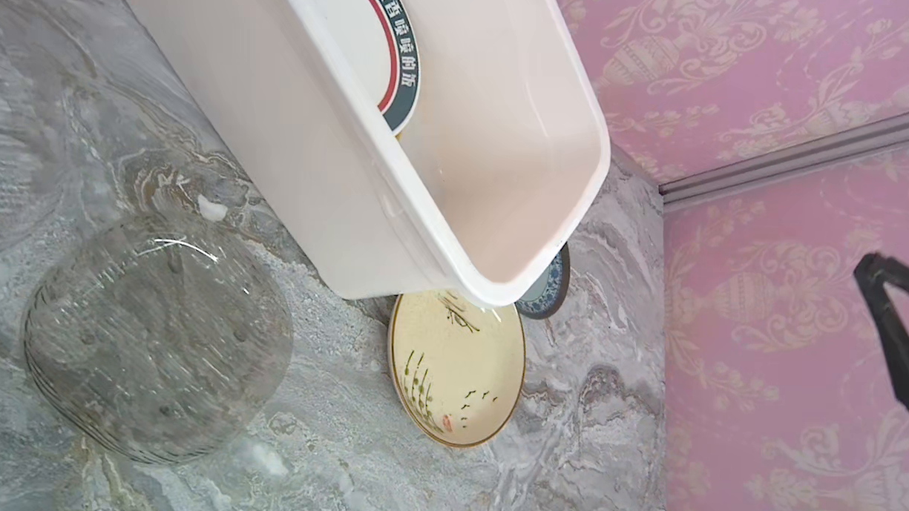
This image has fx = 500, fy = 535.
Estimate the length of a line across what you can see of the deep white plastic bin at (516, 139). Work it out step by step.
Actual size ≈ 30.6 cm
Opposite edges: (185, 84), (588, 84)
Apparent size = 588 − 185 = 403 px
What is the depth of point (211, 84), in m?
0.339
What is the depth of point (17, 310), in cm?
28.9
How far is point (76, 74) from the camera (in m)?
0.323
